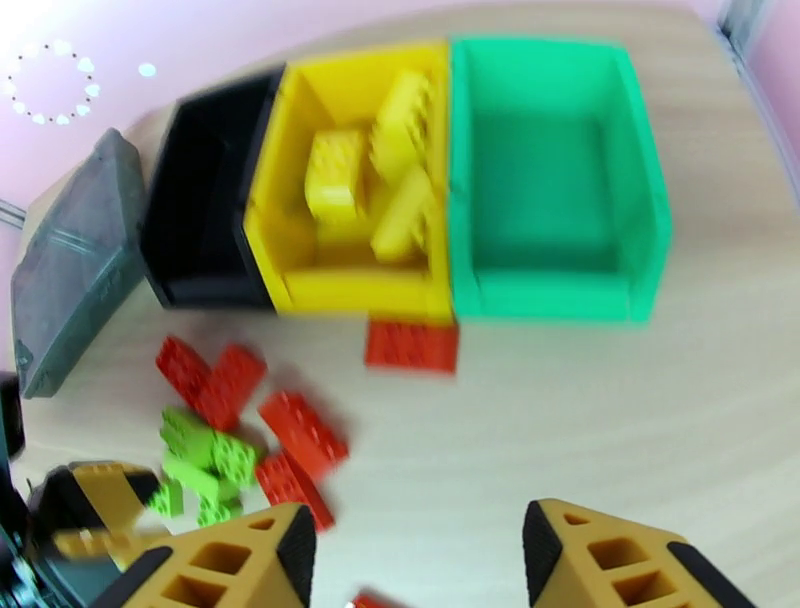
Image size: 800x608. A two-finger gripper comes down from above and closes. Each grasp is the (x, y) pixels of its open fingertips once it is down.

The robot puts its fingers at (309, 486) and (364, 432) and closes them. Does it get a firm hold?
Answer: Yes

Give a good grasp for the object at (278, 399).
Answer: [[281, 386], [347, 477]]

